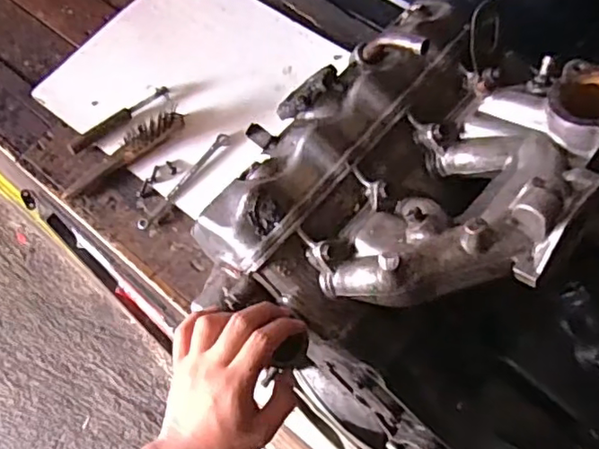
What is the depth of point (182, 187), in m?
0.861
